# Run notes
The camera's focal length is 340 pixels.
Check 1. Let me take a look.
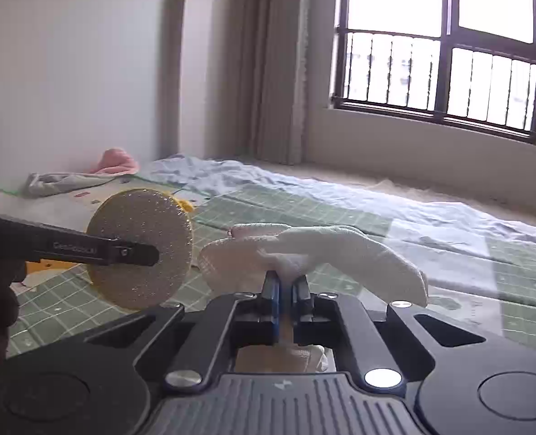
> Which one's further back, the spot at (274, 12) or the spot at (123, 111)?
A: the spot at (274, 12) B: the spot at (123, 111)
A: the spot at (274, 12)
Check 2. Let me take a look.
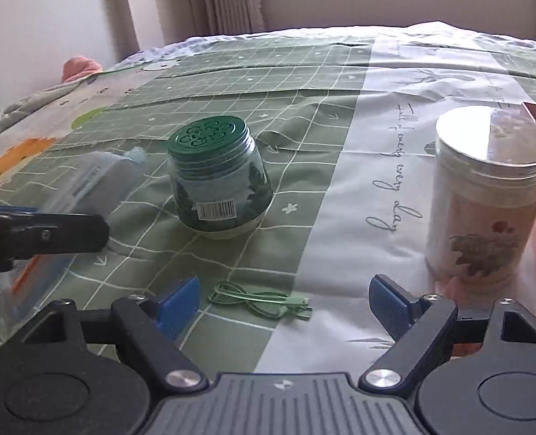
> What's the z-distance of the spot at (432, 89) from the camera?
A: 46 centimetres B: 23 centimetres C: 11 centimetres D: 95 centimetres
A: 46 centimetres
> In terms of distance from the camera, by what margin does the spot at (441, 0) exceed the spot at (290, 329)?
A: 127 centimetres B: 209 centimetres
A: 127 centimetres
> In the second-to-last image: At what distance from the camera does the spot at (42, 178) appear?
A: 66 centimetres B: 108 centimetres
B: 108 centimetres
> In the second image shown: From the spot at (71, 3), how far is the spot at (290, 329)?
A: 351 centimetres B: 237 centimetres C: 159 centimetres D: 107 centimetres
C: 159 centimetres
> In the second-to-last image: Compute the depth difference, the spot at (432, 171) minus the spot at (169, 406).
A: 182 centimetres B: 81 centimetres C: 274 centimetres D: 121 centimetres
A: 182 centimetres
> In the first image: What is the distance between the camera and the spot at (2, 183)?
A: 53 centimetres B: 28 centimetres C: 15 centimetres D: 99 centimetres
D: 99 centimetres
